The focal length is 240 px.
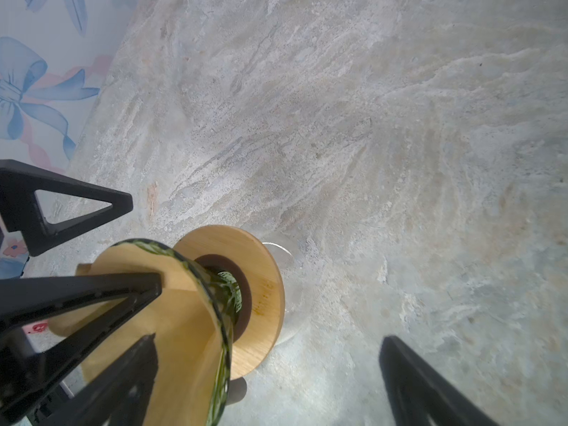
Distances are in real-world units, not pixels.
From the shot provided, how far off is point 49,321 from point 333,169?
25.6cm

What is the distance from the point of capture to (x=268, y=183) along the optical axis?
295mm

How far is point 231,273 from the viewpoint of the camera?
0.537 feet

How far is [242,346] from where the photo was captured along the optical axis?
0.157 metres

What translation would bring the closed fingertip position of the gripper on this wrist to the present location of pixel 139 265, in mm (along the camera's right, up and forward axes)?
(-72, 24, 32)

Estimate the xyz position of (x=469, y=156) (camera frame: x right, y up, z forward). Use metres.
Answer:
(0.178, 0.052, 0.243)

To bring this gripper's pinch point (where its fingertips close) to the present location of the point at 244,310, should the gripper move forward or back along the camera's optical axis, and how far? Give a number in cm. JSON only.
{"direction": "forward", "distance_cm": 6.5}

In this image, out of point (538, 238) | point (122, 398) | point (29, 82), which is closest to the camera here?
point (122, 398)

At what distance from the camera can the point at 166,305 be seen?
0.144 meters

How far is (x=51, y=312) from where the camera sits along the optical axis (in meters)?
0.095

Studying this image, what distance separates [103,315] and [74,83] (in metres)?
0.496

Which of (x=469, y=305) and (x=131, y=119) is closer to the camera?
(x=469, y=305)

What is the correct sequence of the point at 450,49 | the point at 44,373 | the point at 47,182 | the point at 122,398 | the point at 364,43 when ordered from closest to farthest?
the point at 122,398, the point at 44,373, the point at 47,182, the point at 450,49, the point at 364,43

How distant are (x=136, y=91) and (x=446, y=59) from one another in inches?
16.55

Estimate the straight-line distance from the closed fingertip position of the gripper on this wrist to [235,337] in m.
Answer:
0.074

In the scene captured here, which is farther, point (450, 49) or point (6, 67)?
point (6, 67)

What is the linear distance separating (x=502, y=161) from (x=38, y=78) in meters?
0.646

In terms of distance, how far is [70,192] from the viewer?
0.166 metres

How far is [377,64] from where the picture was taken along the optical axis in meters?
0.274

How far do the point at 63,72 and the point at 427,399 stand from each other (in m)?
0.609

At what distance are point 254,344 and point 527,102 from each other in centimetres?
31.0

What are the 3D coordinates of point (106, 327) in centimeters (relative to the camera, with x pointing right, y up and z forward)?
(-9.5, -5.7, 12.2)

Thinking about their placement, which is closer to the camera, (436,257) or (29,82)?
(436,257)

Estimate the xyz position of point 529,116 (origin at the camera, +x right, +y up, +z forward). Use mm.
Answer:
(223, 83, 234)

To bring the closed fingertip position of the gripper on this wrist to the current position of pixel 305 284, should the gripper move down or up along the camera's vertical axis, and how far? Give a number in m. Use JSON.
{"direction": "down", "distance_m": 0.025}

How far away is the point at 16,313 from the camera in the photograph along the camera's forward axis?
0.084m

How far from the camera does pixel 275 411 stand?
0.872ft
